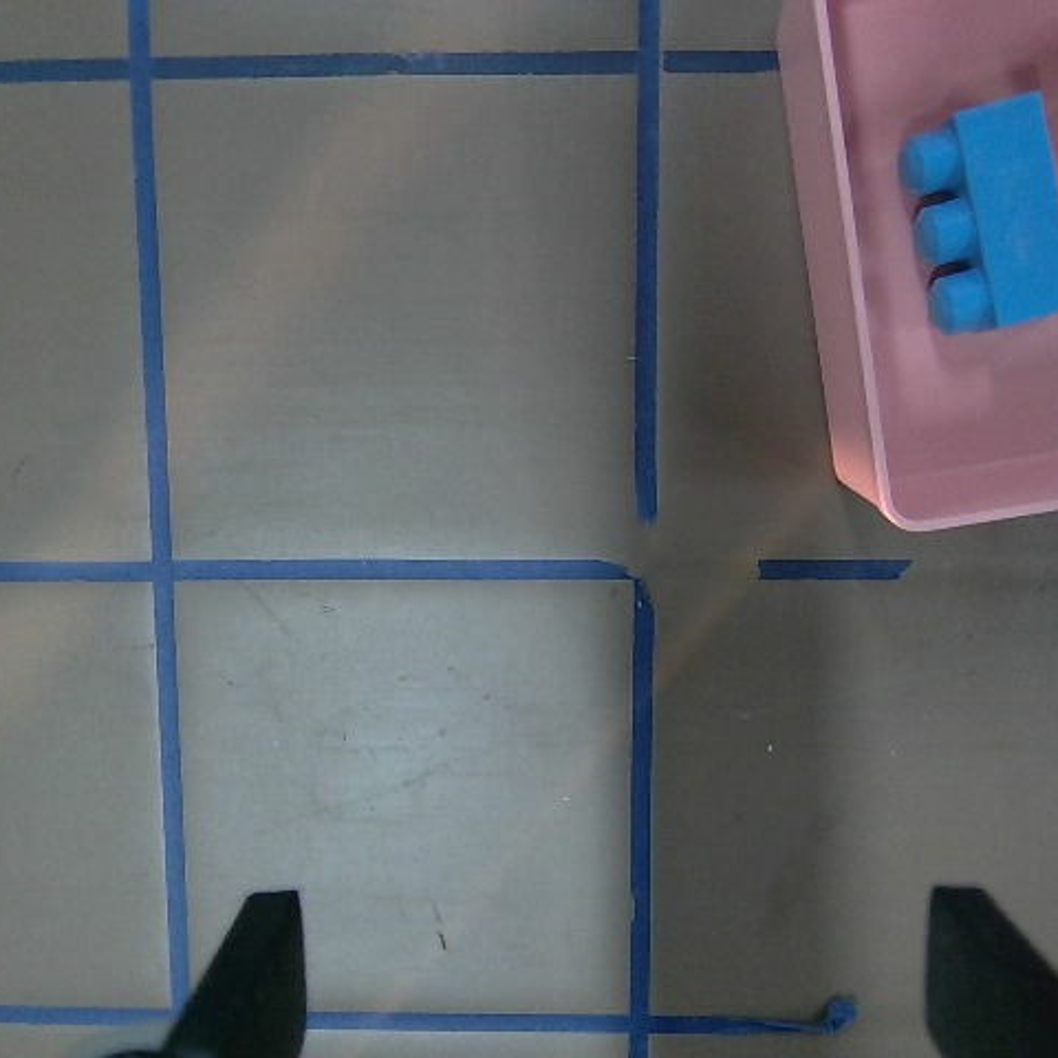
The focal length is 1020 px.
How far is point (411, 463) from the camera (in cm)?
50.1
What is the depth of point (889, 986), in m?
0.527
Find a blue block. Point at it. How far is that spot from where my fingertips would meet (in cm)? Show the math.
Where the fingertips would meet: at (620, 899), depth ≈ 16.0 cm
Blue block: at (992, 221), depth ≈ 44.7 cm
Forward = object depth - fingertip depth = 44.7 - 16.0 = 28.7 cm
Right of the fingertips ≈ 18.5 cm
Down from the fingertips ≈ -19.4 cm
Straight-line distance = √(forward² + right² + down²) = √(28.7² + 18.5² + (-19.4)²) = 39.3 cm
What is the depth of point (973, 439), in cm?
49.1
